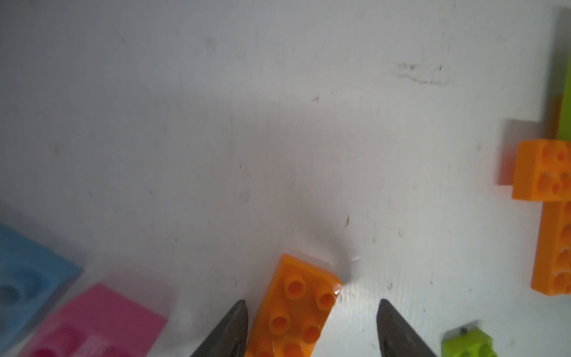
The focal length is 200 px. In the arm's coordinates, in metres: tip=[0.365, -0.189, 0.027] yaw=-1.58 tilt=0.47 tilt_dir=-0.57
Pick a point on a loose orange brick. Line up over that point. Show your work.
Loose orange brick: at (296, 309)
Spot straight below the gripper: (300, 302)
Error right in the picture ≈ -0.003 m
Error up in the picture ≈ 0.000 m
Picture right, in the arm's axes = (cos(yaw), sin(yaw)) = (cos(-1.58), sin(-1.58)) = (-0.009, -1.000)
Picture up, in the arm's axes = (-sin(yaw), cos(yaw)) = (1.000, -0.009)
Move = error right · picture right + error up · picture up = -0.003 · (-0.009, -1.000) + 0.000 · (1.000, -0.009) = (0.000, 0.003) m
New position = tip + move = (0.365, -0.189) + (0.000, 0.003) = (0.365, -0.186) m
Length of the move = √(0.000² + 0.003²) = 0.003 m
Already lined up (within 0.02 m)? 0.003 < 0.02, so yes
